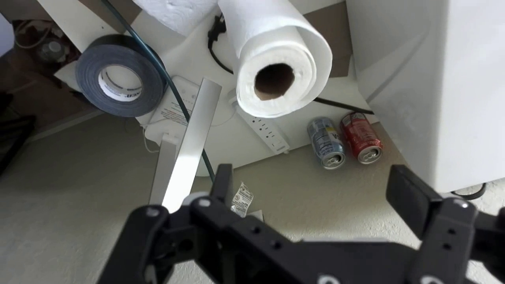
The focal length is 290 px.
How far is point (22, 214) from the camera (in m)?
0.997
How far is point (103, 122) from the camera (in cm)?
125.9
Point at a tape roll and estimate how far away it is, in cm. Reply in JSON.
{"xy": [121, 83], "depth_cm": 58.4}
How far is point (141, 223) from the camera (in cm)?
10.1
